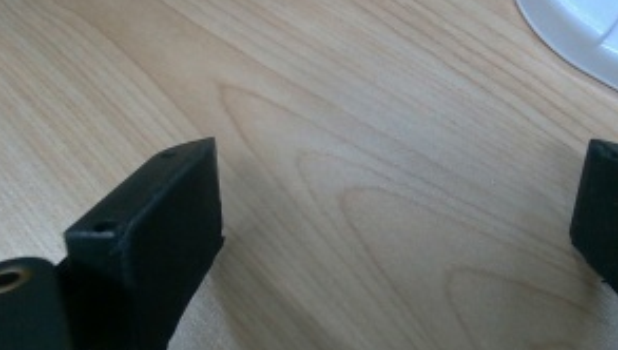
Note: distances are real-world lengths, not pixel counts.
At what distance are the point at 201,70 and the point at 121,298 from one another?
79 millimetres

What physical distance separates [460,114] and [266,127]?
5.0 cm

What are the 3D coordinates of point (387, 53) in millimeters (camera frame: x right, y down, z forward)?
(22, -34, 125)

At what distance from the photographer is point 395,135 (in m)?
0.114

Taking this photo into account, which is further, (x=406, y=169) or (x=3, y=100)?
(x=3, y=100)

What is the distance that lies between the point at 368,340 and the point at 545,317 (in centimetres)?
3.7

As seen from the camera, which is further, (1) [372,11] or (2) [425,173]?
(1) [372,11]

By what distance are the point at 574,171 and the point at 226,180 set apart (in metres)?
0.084

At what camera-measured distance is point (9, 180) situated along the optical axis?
0.123 meters

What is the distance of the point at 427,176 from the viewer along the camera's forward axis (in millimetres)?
108

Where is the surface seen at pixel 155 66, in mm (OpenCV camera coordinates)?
(-44, -31, 133)

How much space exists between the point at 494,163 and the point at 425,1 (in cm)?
5.6

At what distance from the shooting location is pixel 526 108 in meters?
0.112

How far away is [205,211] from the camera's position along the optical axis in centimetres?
8.7

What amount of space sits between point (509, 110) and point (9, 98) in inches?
5.38

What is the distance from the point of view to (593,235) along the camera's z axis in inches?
3.20

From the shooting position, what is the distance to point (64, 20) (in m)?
0.146

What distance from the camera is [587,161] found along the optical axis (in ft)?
0.261

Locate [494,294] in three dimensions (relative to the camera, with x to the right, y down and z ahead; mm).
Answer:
(39, 25, 95)

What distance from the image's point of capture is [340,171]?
112 millimetres
